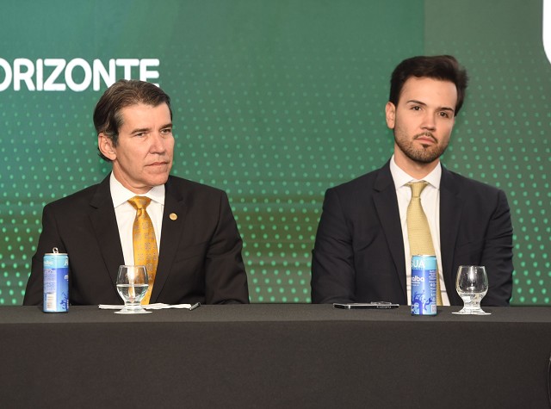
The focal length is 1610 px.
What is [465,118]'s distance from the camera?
358 inches

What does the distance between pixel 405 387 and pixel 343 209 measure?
3453 mm

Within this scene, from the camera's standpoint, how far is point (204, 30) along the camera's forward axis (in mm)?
8990

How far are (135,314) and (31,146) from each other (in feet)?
14.8

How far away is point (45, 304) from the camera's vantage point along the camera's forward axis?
4829 mm

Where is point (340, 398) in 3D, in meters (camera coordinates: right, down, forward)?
(0.17, 0.51, 4.20)

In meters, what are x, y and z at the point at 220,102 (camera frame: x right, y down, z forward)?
(-0.31, -0.57, 9.04)

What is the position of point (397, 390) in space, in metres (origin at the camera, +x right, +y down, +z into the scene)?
(0.32, 0.49, 4.22)

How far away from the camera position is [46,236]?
664 centimetres

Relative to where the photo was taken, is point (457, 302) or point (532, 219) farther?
point (532, 219)

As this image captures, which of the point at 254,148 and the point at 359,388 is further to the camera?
the point at 254,148

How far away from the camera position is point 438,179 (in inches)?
305

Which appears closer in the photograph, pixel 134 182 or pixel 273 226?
pixel 134 182

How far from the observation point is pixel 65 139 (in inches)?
354

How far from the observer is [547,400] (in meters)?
4.23

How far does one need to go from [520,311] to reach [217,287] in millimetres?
2003

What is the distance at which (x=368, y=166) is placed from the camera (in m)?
9.08

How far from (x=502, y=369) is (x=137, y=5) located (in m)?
5.15

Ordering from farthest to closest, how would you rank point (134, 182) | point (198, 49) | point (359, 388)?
point (198, 49)
point (134, 182)
point (359, 388)

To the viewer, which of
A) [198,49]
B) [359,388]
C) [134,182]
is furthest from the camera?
[198,49]

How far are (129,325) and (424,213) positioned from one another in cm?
346

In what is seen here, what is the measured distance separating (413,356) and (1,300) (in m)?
5.14

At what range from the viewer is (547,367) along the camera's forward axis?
4246 millimetres
